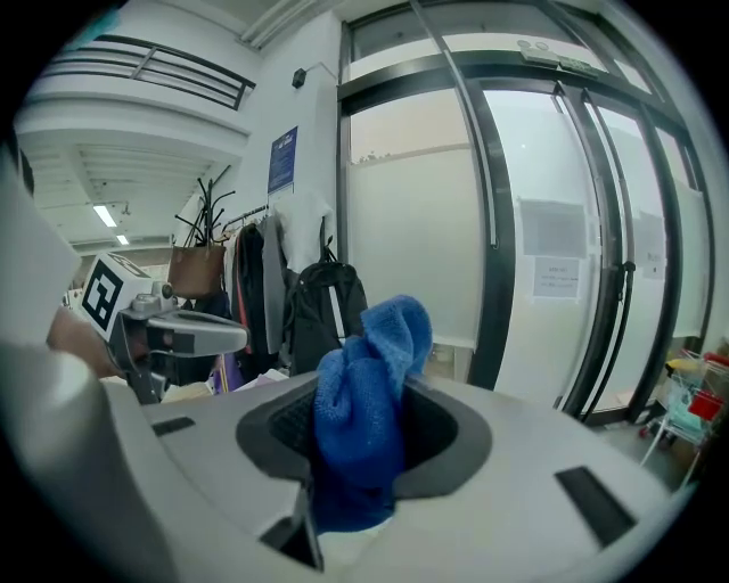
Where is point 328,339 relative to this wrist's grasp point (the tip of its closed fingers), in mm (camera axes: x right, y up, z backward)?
(-117, -131, -487)

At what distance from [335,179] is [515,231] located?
46.36 inches

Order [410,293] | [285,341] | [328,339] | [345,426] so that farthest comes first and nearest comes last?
[410,293] > [285,341] > [328,339] > [345,426]

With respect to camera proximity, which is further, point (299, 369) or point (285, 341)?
point (285, 341)

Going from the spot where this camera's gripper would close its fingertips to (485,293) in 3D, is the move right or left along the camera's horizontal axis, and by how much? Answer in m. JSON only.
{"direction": "right", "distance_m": 0.665}

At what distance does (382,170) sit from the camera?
103.6 centimetres

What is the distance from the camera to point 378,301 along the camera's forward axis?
1.20 metres

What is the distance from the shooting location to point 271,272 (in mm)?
686

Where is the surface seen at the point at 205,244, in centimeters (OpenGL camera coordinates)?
(-88.9, 25.1, -75.0)

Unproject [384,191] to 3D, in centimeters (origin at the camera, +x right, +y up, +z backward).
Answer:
(14.1, 64.7, -105.3)

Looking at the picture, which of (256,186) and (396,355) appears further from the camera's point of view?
(256,186)

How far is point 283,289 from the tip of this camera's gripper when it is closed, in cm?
71.9

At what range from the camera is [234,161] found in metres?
1.30

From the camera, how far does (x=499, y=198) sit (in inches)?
27.12

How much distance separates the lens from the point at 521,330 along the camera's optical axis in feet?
2.47

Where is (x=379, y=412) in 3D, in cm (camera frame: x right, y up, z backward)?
(0.9, -6.8, -8.1)

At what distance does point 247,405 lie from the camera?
0.05m

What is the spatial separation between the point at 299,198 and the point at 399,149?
30.22 inches

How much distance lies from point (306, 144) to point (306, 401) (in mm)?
1311

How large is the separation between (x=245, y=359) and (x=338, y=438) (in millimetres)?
987

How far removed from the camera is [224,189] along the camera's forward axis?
149.0 centimetres

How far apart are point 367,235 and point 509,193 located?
35.38 inches

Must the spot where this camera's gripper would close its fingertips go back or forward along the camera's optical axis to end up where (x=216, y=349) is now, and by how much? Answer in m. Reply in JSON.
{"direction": "forward", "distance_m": 0.028}

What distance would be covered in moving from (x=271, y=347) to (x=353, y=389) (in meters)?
0.75

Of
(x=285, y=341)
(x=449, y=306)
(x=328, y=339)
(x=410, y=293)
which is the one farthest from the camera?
(x=410, y=293)

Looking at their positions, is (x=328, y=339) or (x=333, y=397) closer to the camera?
(x=333, y=397)

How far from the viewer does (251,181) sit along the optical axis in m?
1.18
